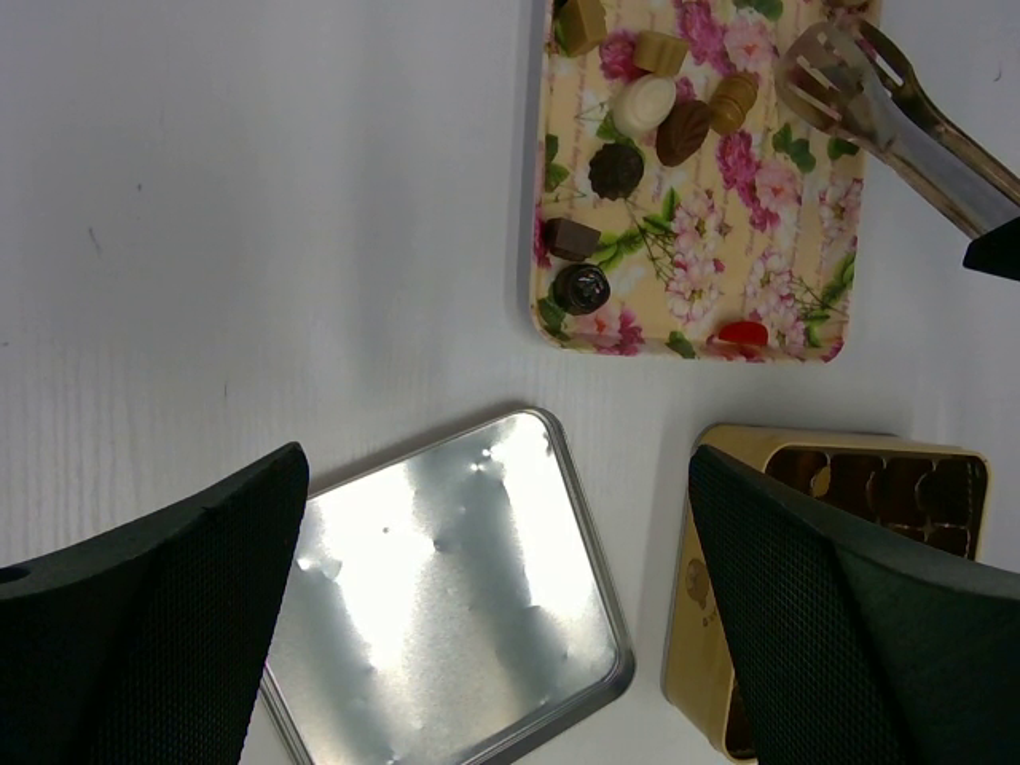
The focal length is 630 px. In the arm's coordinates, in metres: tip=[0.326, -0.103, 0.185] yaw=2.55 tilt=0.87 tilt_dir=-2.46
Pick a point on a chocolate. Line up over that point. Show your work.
Chocolate: at (617, 163)
Going straight down, the gripper lands at: (386, 404)
Offset right in the image ≈ 0.120 m
Offset up in the image ≈ 0.125 m
Image right, in the arm's axes = (cos(yaw), sin(yaw)) = (cos(2.55), sin(2.55)) = (-0.830, 0.558)
Image up, in the arm's axes = (-sin(yaw), cos(yaw)) = (-0.558, -0.830)
Move = offset right · image right + offset up · image up = 0.120 · (-0.830, 0.558) + 0.125 · (-0.558, -0.830) = (-0.169, -0.037) m
New position = tip + move = (0.326, -0.103) + (-0.169, -0.037) = (0.157, -0.140) m
Distance to move = √((-0.169)² + (-0.037)²) = 0.173 m
Already lined up (within 0.02 m)? 0.173 ≥ 0.02, so no
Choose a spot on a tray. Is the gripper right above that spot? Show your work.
Tray: at (735, 235)
Going straight down, the gripper lands at: (386, 404)
Offset right in the image ≈ 0.202 m
Offset up in the image ≈ 0.094 m
Image right, in the arm's axes = (cos(yaw), sin(yaw)) = (cos(2.55), sin(2.55)) = (-0.830, 0.558)
Image up, in the arm's axes = (-sin(yaw), cos(yaw)) = (-0.558, -0.830)
Move = offset right · image right + offset up · image up = 0.202 · (-0.830, 0.558) + 0.094 · (-0.558, -0.830) = (-0.220, 0.035) m
New position = tip + move = (0.326, -0.103) + (-0.220, 0.035) = (0.106, -0.068) m
Distance to move = √((-0.220)² + 0.035²) = 0.223 m
Lined up (within 0.02 m)? 0.223 ≥ 0.02, so no
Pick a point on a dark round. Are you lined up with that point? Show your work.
Dark round: at (582, 286)
Going straight down, the gripper lands at: (386, 404)
Offset right in the image ≈ 0.097 m
Offset up in the image ≈ 0.059 m
Image right, in the arm's axes = (cos(yaw), sin(yaw)) = (cos(2.55), sin(2.55)) = (-0.830, 0.558)
Image up, in the arm's axes = (-sin(yaw), cos(yaw)) = (-0.558, -0.830)
Move = offset right · image right + offset up · image up = 0.097 · (-0.830, 0.558) + 0.059 · (-0.558, -0.830) = (-0.113, 0.005) m
New position = tip + move = (0.326, -0.103) + (-0.113, 0.005) = (0.213, -0.098) m
Distance to move = √((-0.113)² + 0.005²) = 0.113 m
Lined up (within 0.02 m)? 0.113 ≥ 0.02, so no
